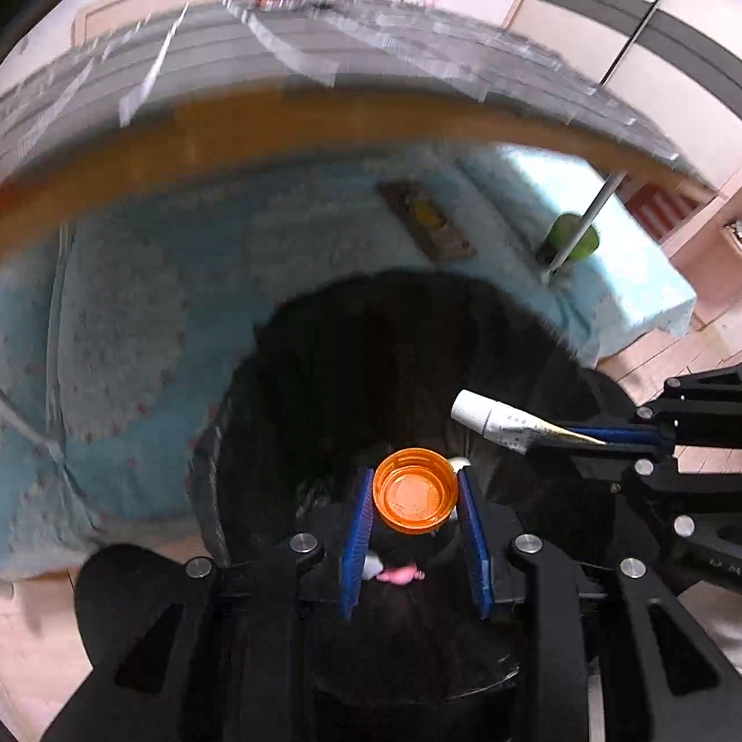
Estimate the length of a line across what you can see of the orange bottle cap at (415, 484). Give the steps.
Actual span ≈ 3.2 cm
Endpoints: (415, 447), (415, 535)
Span in pixels = 535 - 447 = 88 px
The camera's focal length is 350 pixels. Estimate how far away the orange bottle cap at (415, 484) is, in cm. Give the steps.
Depth = focal length × actual span / span in pixels = 350 × 3.2 / 88 = 12.7 cm
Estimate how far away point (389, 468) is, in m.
0.126
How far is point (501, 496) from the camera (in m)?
0.257
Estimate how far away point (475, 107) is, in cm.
8.1
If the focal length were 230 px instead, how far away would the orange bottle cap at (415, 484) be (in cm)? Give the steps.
Depth = focal length × actual span / span in pixels = 230 × 3.2 / 88 = 8.4 cm
